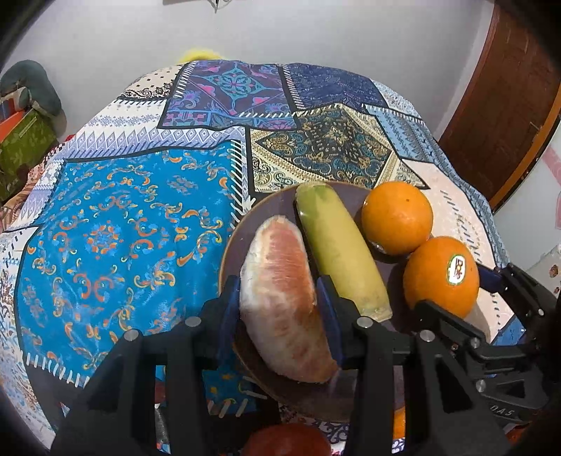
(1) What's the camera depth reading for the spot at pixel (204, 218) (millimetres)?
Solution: 158 mm.
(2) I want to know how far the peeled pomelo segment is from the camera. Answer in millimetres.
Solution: Its depth is about 102 mm.
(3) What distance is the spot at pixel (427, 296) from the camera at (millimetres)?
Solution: The depth is 107 mm.
